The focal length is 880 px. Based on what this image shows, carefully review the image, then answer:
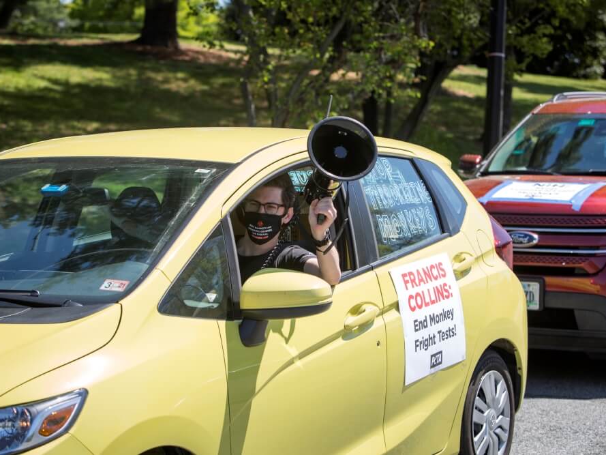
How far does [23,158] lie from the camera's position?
147 inches

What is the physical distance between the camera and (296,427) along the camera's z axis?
3047 mm

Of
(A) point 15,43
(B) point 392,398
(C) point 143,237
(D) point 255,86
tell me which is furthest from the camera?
(A) point 15,43

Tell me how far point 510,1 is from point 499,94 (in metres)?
7.35

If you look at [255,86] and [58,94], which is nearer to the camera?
[255,86]

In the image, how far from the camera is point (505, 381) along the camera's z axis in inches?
179

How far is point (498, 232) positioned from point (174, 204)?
229 centimetres

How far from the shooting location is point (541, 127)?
823cm

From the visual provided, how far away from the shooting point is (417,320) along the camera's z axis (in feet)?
12.4

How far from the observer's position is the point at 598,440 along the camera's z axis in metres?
5.26

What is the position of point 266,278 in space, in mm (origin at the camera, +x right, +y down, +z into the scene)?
(-119, 166, 2852)

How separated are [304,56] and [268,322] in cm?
1018

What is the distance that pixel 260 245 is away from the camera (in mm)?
3596

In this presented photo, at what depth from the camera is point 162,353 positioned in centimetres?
263

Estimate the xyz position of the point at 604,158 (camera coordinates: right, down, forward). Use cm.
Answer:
(256, -59, 751)

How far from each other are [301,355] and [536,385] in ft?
12.8

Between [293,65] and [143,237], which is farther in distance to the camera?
[293,65]

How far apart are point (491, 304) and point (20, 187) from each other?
2.29 meters

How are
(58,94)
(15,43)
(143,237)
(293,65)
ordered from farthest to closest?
(15,43) → (58,94) → (293,65) → (143,237)

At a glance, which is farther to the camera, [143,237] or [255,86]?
[255,86]

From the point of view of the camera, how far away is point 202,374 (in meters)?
2.70

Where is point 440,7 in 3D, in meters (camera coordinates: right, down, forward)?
(2.45, -3.93, 15.77)

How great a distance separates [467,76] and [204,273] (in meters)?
38.3
